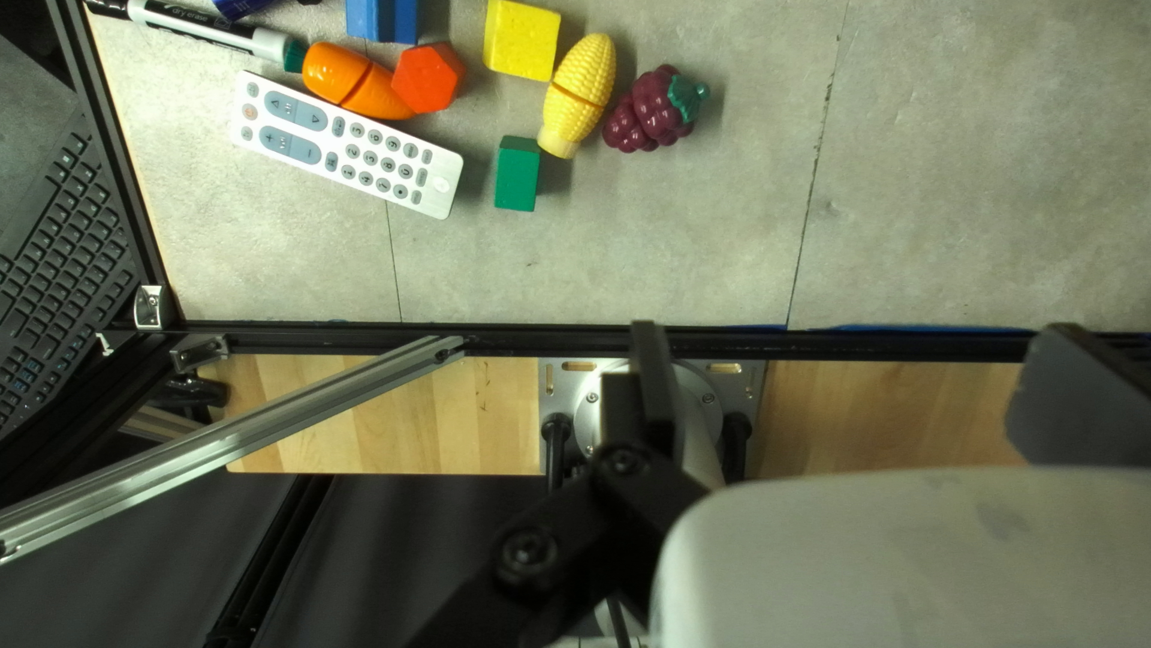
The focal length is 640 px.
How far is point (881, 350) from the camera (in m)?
0.507
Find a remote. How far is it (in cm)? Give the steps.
Position in the image: (309, 134)
Endpoints: (236, 106), (456, 188)
Span in the image = √((456 − 236)² + (188 − 106)²) = 235 px
Physical span ≈ 14.8 cm
Distance from the camera = focal length × physical span / span in the image = 640 × 14.8 / 235 = 40.3 cm
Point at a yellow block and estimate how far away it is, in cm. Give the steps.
Position in the image: (521, 27)
Endpoints: (485, 34), (555, 45)
Span in the image = √((555 − 485)² + (45 − 34)²) = 71 px
Physical span ≈ 4.3 cm
Distance from the camera = focal length × physical span / span in the image = 640 × 4.3 / 71 = 38.8 cm
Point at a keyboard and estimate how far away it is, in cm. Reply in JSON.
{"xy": [69, 279], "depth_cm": 64.9}
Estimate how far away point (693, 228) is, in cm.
47.3
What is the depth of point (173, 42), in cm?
41.2
